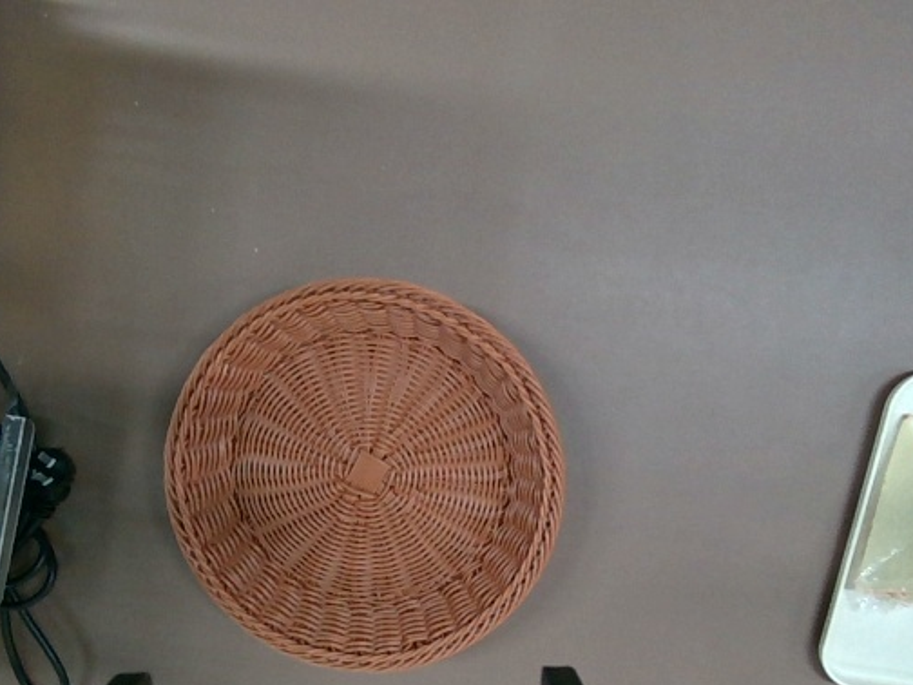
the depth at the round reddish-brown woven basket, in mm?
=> Approximately 552 mm.
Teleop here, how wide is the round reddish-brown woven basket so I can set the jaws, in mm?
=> Approximately 290 mm.
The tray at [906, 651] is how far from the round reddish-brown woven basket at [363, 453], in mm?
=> Approximately 475 mm.
